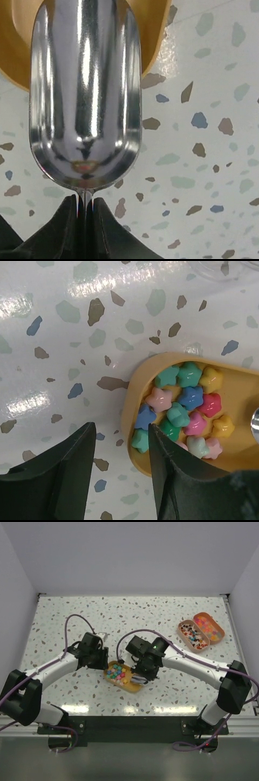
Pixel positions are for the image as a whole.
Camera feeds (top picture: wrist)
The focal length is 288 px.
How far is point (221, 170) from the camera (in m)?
0.28
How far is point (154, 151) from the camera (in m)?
0.27
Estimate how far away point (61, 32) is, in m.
0.13
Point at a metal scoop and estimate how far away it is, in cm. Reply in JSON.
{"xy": [85, 89], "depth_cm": 13.2}
